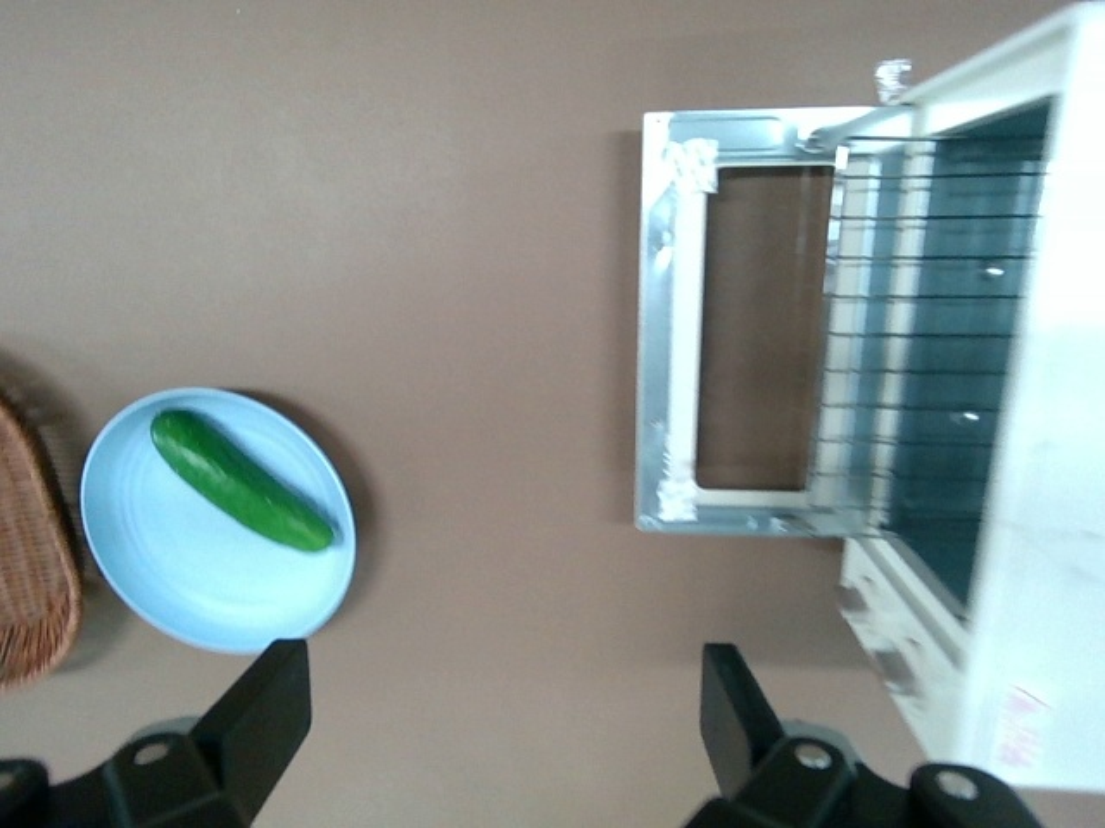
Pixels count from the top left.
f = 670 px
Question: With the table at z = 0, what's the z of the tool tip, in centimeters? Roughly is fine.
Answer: 36 centimetres

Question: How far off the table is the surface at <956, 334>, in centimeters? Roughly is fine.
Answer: 6 centimetres

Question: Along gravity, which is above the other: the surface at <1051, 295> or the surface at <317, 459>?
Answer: the surface at <1051, 295>

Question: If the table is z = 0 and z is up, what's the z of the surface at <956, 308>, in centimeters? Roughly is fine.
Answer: 6 centimetres

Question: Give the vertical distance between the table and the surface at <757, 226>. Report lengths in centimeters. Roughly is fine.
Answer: 0 centimetres

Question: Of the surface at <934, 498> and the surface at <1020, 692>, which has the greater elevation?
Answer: the surface at <1020, 692>

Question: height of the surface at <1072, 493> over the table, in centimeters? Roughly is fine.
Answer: 21 centimetres

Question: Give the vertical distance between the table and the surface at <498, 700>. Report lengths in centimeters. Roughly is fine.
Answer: 0 centimetres

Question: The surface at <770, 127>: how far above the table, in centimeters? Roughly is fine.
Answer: 4 centimetres

